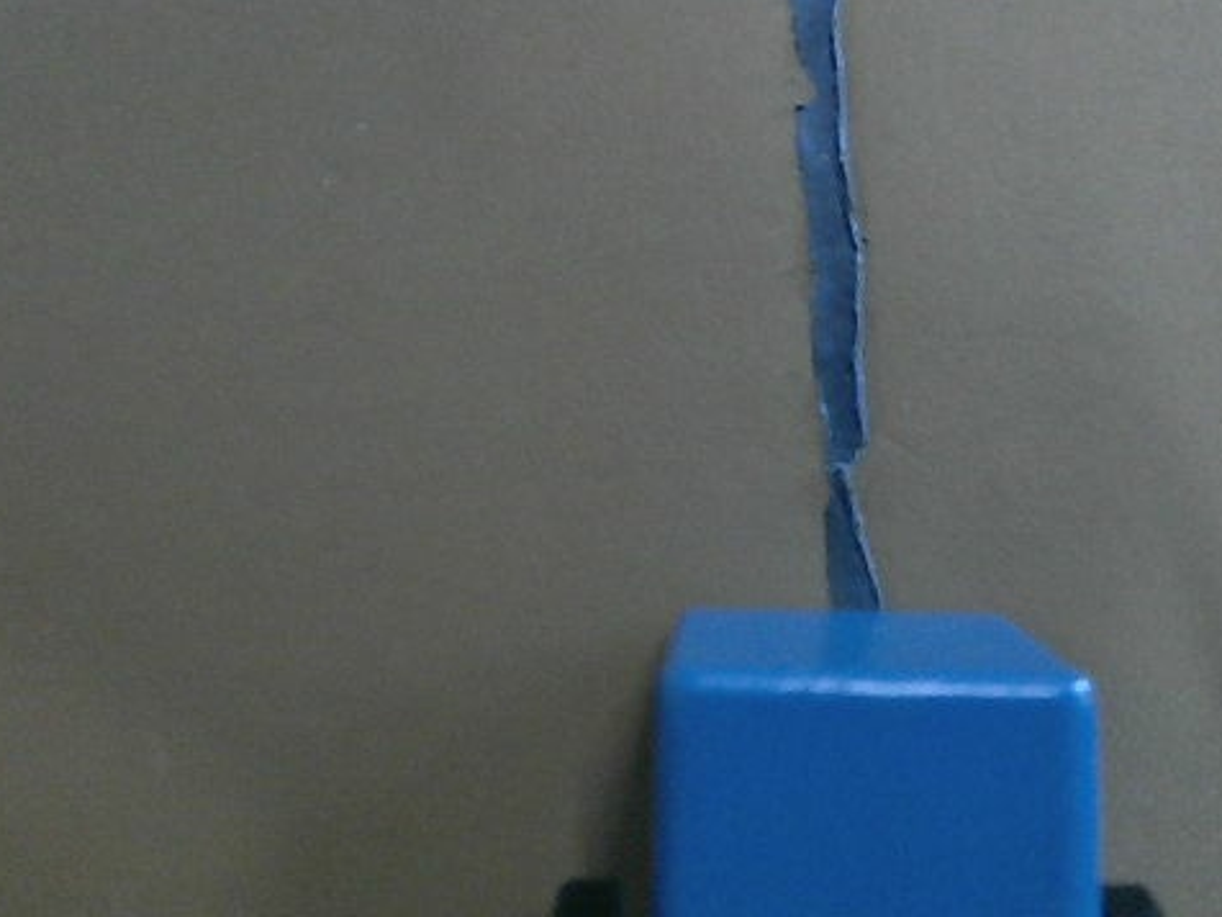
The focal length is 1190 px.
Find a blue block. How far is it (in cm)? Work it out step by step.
Location: (863, 764)
Edge pixels: (658, 764), (1097, 764)
Size in pixels = 1097 - 658 = 439 px
Real size ~ 5.4 cm
Depth = focal length * real size / size in pixels = 1190 * 5.4 / 439 = 14.6 cm
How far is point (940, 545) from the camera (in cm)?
18.4
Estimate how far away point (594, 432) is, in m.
0.19
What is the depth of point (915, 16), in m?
0.19
